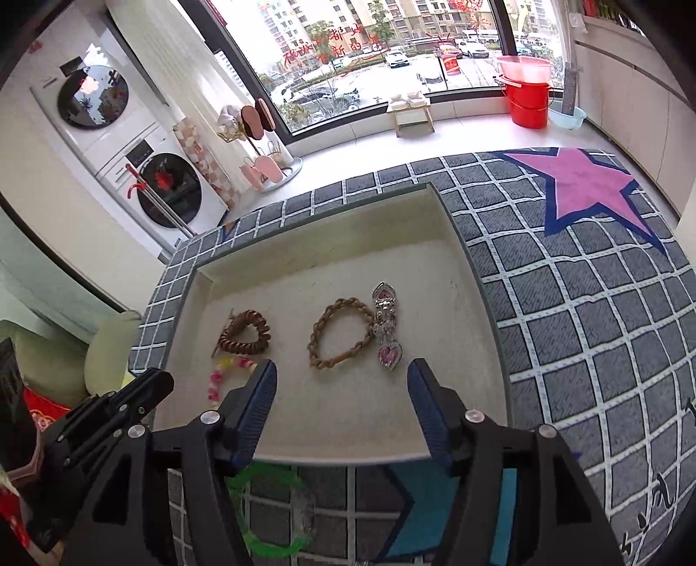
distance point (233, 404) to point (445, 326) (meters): 0.145
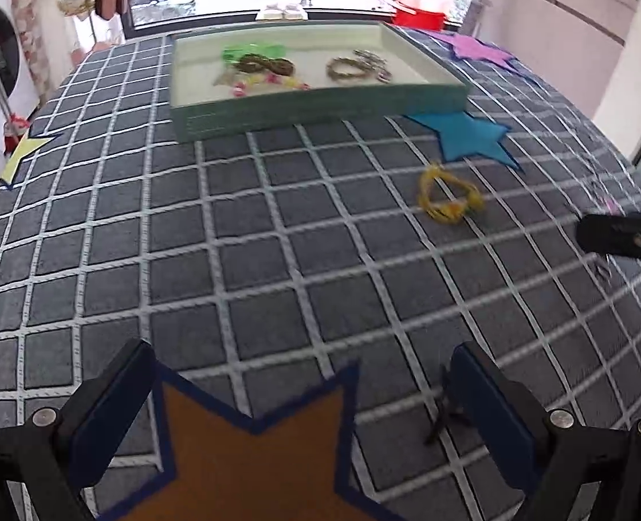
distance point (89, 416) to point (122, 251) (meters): 0.109
